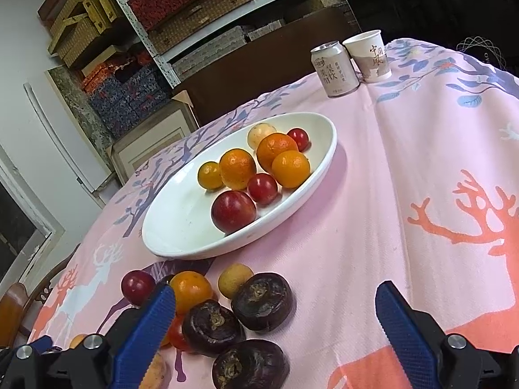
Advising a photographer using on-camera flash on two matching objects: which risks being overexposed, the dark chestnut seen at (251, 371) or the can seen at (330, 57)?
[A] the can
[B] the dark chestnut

B

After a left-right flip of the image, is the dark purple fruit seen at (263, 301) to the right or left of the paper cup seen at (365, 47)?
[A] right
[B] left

A

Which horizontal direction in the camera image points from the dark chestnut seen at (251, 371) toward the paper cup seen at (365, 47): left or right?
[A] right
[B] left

A

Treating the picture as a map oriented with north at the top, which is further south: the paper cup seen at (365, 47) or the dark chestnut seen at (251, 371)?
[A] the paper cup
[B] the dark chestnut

B

